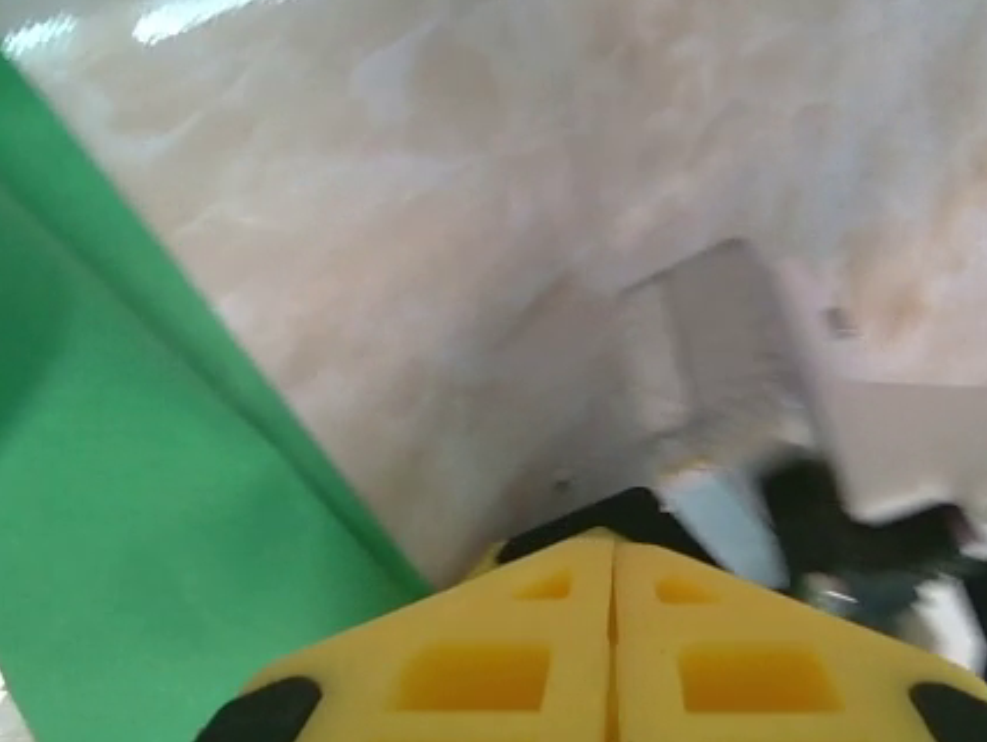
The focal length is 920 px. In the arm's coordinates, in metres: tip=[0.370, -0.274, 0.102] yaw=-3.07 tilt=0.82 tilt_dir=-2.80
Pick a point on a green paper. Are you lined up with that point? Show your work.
Green paper: at (105, 495)
Where the gripper would land if lowered straight down: (227, 352)
Error right in the picture ≈ -0.022 m
Error up in the picture ≈ -0.018 m
Picture right, in the arm's axes = (cos(yaw), sin(yaw)) = (cos(-3.07), sin(-3.07)) = (-0.997, -0.072)
Picture up, in the arm's axes = (-sin(yaw), cos(yaw)) = (0.072, -0.997)
Move = error right × picture right + error up × picture up = -0.022 × (-0.997, -0.072) + (-0.018) × (0.072, -0.997) = (0.021, 0.020) m
New position = tip + move = (0.370, -0.274) + (0.021, 0.020) = (0.391, -0.254) m
Length of the move = √(0.021² + 0.020²) = 0.029 m
Lined up (within 0.02 m)? 0.029 ≥ 0.02, so no
